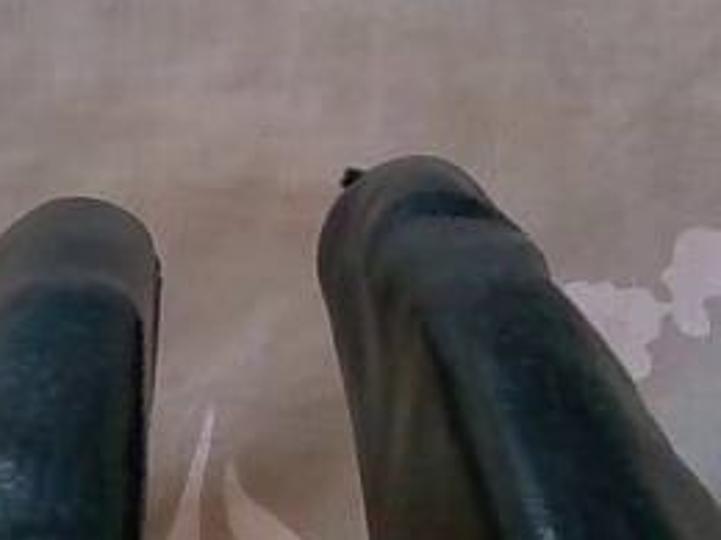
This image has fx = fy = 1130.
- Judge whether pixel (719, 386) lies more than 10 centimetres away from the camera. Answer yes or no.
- Yes.
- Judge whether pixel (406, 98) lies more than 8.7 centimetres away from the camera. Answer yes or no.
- Yes.
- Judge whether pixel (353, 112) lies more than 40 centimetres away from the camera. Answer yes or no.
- No.
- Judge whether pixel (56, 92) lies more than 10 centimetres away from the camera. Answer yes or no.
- Yes.
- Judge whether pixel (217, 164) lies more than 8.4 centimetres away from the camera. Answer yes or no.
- Yes.
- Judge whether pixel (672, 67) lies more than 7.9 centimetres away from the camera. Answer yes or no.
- Yes.
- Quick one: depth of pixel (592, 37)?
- 19.6 centimetres.
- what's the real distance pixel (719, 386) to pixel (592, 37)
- 6.2 centimetres.
